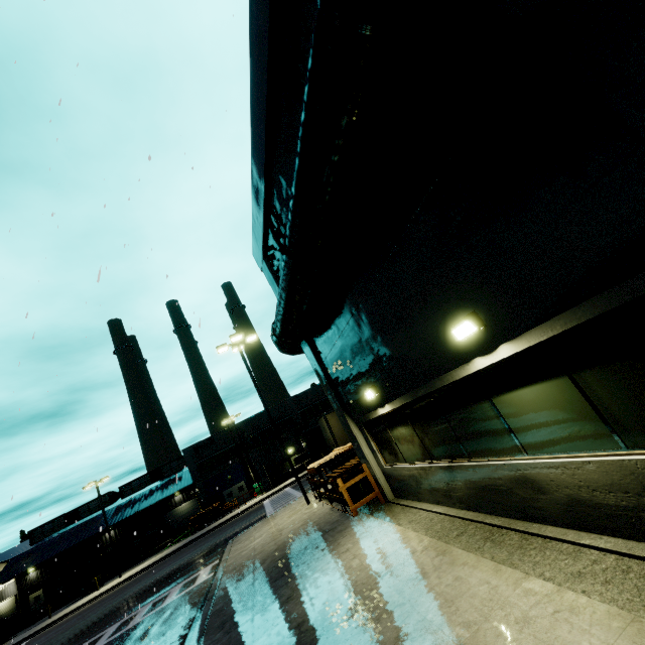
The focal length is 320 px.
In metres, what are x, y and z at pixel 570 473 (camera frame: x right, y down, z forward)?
(3.29, 1.99, 4.27)

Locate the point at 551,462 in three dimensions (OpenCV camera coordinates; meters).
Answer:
(3.18, 1.94, 4.47)

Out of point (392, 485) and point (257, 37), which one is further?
point (392, 485)

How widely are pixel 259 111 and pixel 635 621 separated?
34.8ft

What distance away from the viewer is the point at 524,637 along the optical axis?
3.30 metres

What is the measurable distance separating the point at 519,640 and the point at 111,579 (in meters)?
51.4

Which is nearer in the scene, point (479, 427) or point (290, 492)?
point (479, 427)

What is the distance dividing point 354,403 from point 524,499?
19.1 ft

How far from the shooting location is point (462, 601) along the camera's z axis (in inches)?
168

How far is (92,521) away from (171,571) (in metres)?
34.3

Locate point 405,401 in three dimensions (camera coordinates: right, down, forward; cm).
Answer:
(193, 184, 750)

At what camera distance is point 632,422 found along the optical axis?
138 inches

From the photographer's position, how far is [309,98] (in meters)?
4.17

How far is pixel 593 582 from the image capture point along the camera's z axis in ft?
12.1

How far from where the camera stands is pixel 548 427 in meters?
4.46

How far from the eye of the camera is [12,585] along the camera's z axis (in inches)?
1625

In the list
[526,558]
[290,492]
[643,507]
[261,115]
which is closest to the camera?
[643,507]

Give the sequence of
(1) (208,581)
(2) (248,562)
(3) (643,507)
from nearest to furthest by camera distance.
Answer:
(3) (643,507)
(2) (248,562)
(1) (208,581)

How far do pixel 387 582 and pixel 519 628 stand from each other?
108 inches

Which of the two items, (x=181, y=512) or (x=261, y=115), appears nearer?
(x=261, y=115)

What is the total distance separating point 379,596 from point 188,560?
22.3 m

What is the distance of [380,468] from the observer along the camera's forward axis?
1062cm

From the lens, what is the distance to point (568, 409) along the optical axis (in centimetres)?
410
